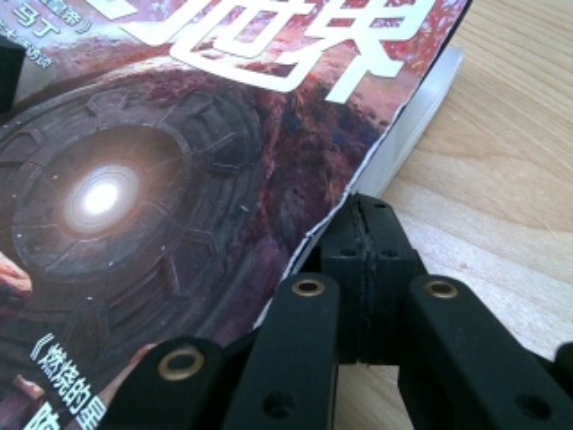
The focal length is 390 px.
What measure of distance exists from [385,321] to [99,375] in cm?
5.9

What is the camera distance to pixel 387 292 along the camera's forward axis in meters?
0.074

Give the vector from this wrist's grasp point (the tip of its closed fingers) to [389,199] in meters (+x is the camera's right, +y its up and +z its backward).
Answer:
(0.013, 0.011, -0.005)

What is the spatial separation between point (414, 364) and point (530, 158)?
0.283 feet

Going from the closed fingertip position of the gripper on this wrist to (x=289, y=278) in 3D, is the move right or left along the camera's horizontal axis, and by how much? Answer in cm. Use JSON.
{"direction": "left", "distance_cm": 1.8}

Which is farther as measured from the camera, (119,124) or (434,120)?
(434,120)

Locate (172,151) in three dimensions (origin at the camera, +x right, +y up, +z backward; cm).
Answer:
(-2.8, 1.6, -9.9)

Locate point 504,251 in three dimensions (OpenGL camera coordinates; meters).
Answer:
(0.063, -0.011, -0.107)

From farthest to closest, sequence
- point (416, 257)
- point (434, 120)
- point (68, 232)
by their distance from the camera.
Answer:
1. point (434, 120)
2. point (68, 232)
3. point (416, 257)

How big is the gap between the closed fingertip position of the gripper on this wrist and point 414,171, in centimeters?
3.2

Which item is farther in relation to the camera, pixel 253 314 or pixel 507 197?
pixel 507 197

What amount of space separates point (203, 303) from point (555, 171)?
11.2 cm

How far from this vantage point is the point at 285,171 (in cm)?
8.7

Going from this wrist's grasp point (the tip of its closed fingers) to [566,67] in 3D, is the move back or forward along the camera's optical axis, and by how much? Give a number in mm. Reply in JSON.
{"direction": "forward", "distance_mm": 22}

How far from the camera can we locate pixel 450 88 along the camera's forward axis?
5.24 inches

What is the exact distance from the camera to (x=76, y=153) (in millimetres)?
106

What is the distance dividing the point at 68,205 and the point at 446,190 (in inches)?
4.11

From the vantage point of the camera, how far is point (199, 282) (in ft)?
0.279

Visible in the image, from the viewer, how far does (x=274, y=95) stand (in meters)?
0.095

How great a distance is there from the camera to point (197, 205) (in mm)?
91

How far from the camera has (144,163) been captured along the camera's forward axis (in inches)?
3.92

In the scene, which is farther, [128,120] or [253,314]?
[128,120]

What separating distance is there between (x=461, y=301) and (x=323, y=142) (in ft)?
0.143

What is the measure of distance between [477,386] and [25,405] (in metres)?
0.086

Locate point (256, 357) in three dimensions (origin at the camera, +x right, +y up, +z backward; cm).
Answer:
(-0.4, -2.0, -5.4)

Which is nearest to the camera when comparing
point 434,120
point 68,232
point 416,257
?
point 416,257

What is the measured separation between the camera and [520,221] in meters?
0.110
